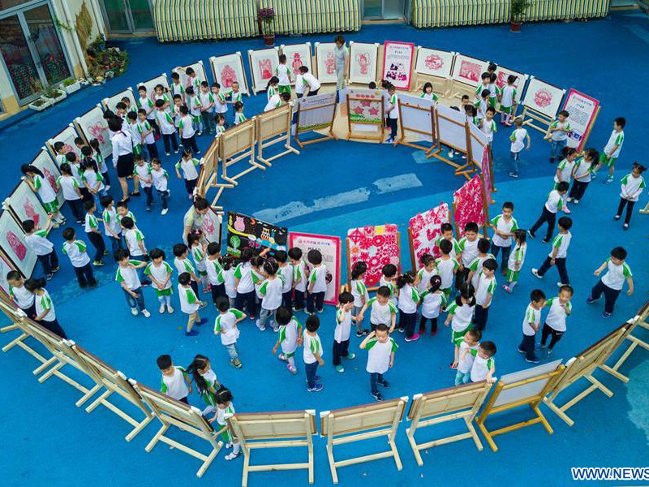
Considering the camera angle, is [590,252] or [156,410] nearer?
[156,410]

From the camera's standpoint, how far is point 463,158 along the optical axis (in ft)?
46.3

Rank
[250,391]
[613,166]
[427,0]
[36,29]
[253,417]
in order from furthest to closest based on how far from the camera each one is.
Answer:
[427,0] > [36,29] > [613,166] > [250,391] > [253,417]

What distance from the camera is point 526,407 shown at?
8341 mm

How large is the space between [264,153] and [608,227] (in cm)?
888

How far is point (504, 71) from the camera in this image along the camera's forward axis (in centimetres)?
1505

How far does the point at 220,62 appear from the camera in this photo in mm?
16484

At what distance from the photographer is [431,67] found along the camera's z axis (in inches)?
669

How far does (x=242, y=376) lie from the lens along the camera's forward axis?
897 cm

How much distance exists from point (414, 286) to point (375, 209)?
12.7 ft

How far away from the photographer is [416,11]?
21092mm

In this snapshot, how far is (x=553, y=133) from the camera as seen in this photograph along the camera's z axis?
1346 cm

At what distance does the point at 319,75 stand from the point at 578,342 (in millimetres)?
12070

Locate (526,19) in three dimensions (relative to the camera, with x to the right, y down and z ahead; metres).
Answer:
(8.20, -9.06, 21.34)

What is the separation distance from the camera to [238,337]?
9647 mm

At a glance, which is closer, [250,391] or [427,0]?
[250,391]

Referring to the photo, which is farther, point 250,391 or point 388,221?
point 388,221

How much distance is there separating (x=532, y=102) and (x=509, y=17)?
8.05m

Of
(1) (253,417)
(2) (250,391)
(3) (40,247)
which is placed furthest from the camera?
(3) (40,247)

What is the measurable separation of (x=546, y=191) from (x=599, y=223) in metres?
1.56

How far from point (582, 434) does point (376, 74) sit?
13.1 metres

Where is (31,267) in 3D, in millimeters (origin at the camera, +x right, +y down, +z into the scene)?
(-6095, 498, 11138)

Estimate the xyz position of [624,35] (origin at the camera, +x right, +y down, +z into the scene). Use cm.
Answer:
(1151, -799, 2015)
